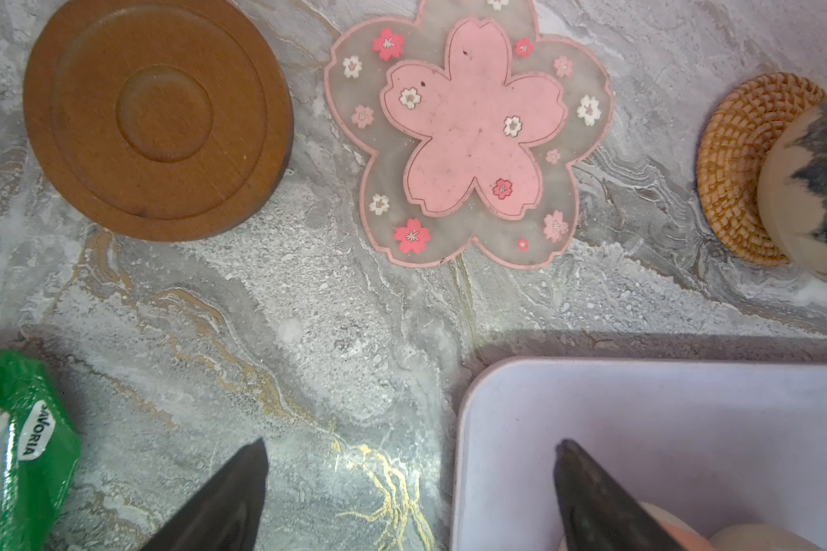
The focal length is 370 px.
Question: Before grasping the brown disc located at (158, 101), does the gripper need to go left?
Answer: Yep

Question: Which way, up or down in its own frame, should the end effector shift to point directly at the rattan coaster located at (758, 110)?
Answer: Up

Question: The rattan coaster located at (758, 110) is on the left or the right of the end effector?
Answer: Right

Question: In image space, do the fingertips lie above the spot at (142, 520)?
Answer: Yep

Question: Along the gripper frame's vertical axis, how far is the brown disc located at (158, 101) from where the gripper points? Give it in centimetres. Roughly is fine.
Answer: 7 cm up

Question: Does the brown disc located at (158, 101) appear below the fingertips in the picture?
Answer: Nope

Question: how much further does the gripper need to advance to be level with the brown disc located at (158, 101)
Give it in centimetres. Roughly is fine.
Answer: 12 cm

